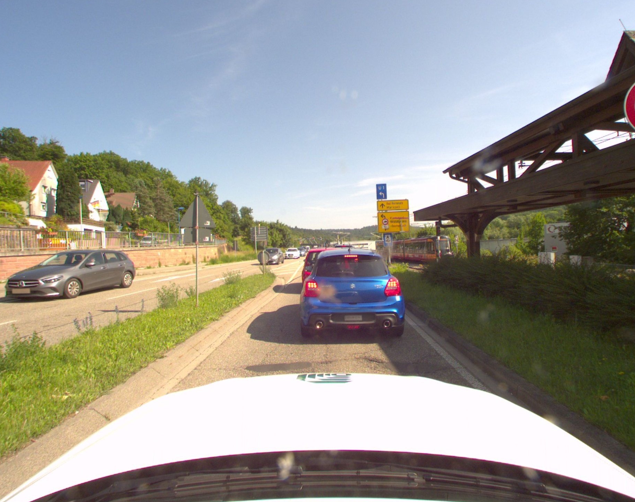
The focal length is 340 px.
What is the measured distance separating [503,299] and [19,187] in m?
35.2

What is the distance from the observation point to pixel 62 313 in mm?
8157

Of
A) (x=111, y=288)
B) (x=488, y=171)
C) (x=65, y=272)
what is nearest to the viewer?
(x=65, y=272)

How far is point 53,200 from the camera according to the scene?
179 feet

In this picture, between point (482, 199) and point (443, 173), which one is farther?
point (443, 173)

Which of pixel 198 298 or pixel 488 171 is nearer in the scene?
pixel 198 298

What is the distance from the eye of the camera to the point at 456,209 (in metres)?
10.7

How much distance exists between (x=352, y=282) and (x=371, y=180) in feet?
48.7

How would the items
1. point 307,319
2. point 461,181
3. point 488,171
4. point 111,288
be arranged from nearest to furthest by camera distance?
point 307,319 → point 488,171 → point 461,181 → point 111,288

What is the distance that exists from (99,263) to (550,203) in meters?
15.0

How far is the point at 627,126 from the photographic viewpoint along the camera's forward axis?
308 centimetres

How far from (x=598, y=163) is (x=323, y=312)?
5224 millimetres

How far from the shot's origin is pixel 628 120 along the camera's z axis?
3.07 metres

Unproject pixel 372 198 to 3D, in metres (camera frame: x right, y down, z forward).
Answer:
(3.16, -3.00, 19.21)

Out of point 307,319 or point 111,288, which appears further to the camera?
point 111,288

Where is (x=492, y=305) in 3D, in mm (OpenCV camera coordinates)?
(3580, 1097, 6832)

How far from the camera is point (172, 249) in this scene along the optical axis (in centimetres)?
2739

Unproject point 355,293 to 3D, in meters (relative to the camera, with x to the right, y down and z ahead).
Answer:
(0.60, 0.65, 5.31)

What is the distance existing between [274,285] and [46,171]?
5954cm

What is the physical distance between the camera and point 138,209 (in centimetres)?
7209

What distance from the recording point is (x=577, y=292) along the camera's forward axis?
17.1 ft

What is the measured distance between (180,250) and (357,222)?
16.9m

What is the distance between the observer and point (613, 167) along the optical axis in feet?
17.3
